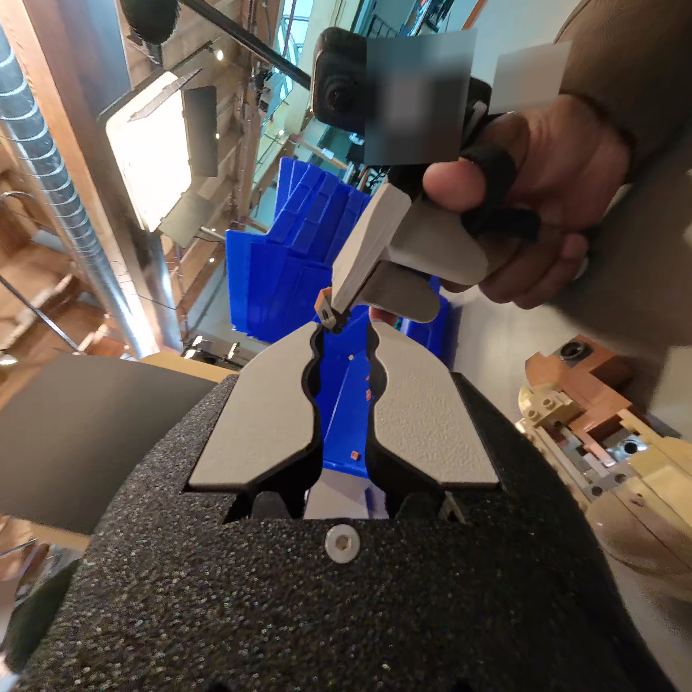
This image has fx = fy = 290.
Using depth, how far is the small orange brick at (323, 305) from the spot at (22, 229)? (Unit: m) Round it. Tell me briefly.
Close to 4.3 meters.
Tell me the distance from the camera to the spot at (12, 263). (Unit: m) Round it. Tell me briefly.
Close to 2.8 meters.
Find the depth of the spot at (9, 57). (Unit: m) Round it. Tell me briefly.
Looks like 1.4 meters.
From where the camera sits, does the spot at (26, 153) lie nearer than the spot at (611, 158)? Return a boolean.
False
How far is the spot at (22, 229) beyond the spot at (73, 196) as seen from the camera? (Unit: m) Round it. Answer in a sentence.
The gap is 0.7 meters.
